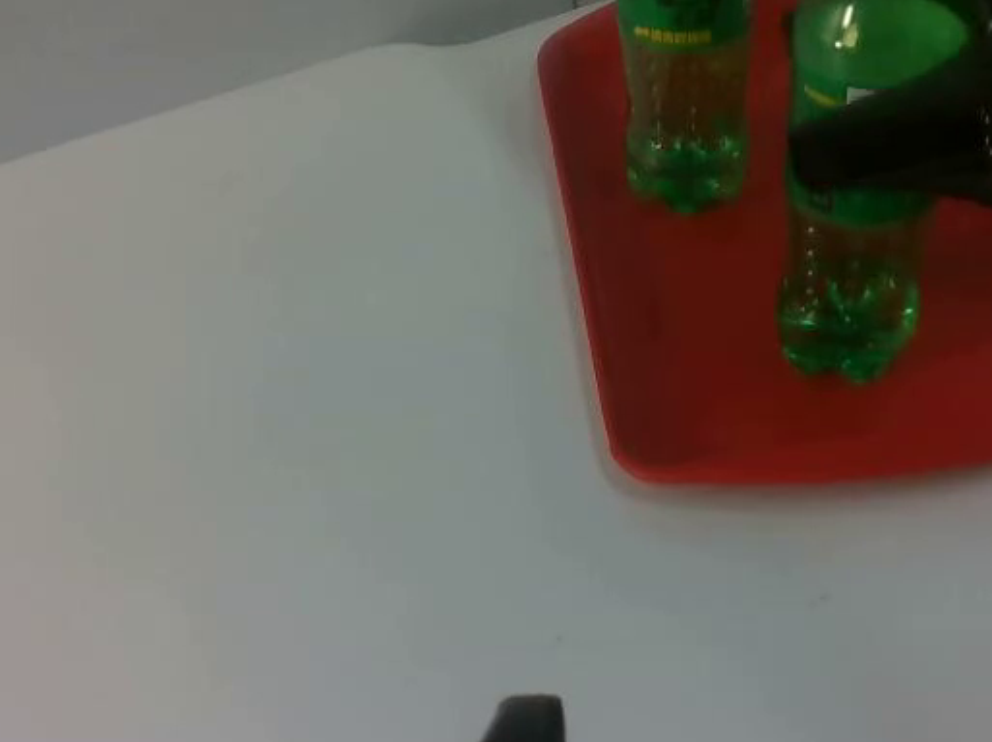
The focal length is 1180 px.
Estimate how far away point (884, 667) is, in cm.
43.9
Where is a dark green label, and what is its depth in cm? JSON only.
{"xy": [671, 4], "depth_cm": 51.8}
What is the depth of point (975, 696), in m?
0.429
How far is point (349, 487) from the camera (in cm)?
51.4
